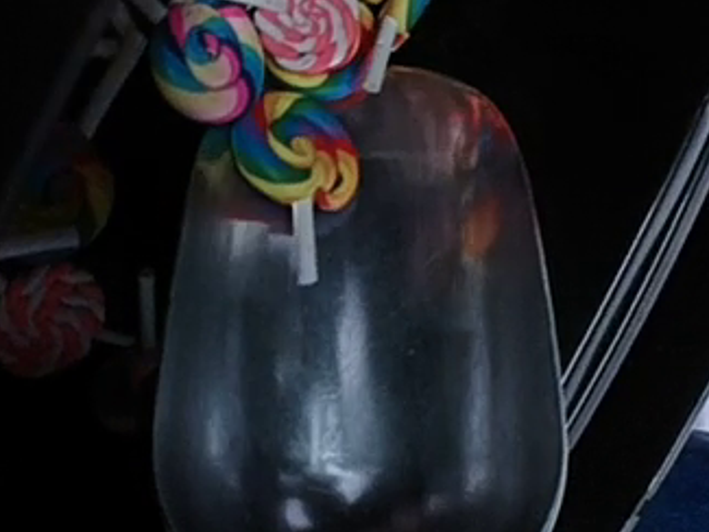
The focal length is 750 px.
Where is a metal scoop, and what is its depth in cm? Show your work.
Location: (361, 450)
Edge pixels: (156, 430), (558, 373)
Span in pixels = sqrt((558 - 156)^2 + (430 - 373)^2) = 406 px
Real span ≈ 6.1 cm
Distance from the camera = focal length * real span / span in pixels = 750 * 6.1 / 406 = 11.3 cm
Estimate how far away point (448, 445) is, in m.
0.112
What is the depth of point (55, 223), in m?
0.119
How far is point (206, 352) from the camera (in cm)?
11.3
